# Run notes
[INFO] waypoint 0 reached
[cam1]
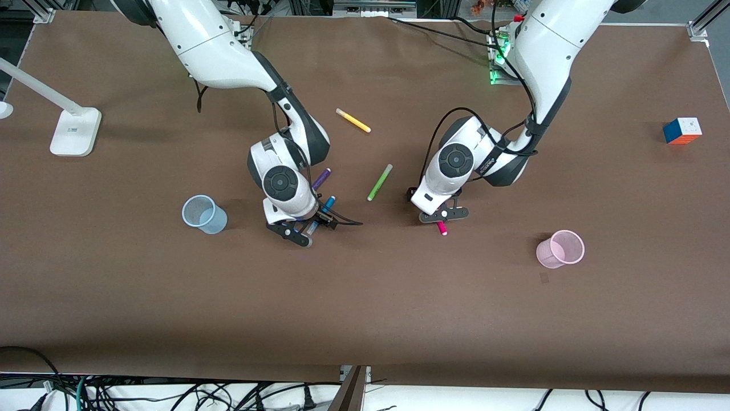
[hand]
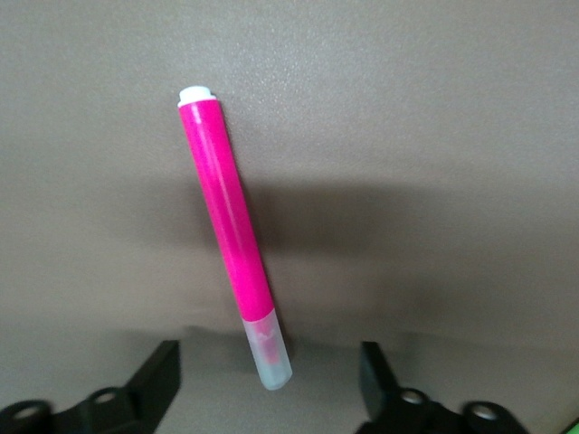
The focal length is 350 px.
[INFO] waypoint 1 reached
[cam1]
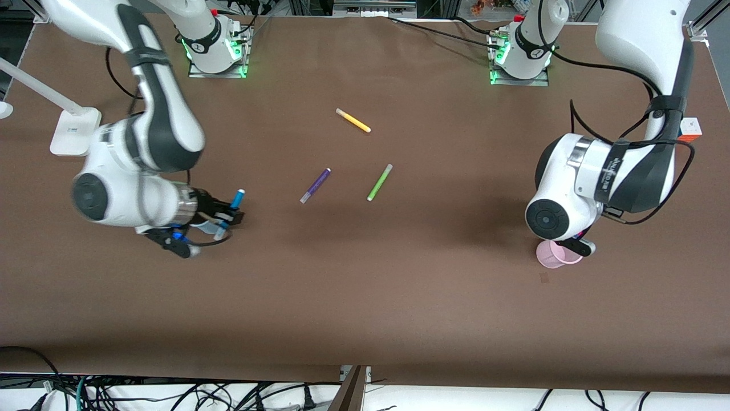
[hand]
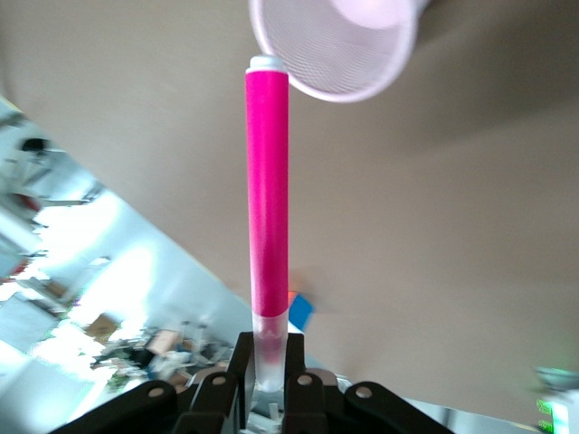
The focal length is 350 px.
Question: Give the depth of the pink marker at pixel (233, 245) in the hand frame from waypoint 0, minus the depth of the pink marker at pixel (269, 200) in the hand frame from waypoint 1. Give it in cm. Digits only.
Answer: 3

